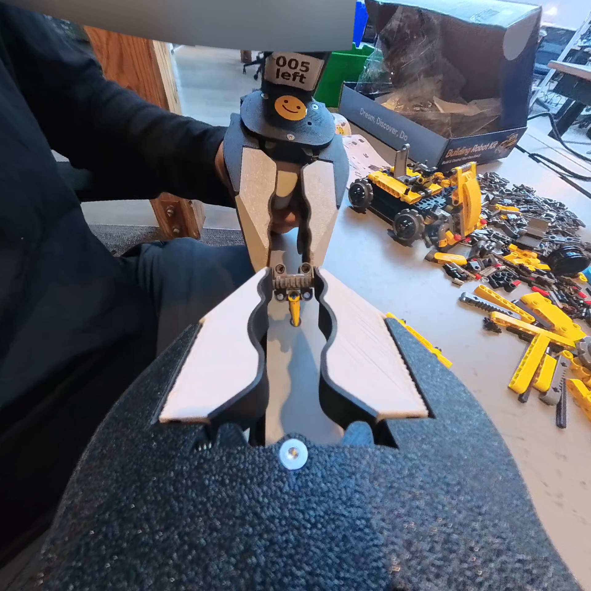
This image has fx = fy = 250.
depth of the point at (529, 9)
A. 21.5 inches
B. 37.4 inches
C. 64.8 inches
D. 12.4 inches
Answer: D
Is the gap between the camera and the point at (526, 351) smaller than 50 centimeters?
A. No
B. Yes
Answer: B
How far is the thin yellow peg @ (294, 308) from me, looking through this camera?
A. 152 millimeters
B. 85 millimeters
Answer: A
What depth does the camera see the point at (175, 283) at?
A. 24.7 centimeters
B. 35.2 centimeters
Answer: B
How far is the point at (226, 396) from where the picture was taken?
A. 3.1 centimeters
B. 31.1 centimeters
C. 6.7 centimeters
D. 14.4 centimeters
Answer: C
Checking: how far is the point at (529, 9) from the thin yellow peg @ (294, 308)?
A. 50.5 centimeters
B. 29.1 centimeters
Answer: A
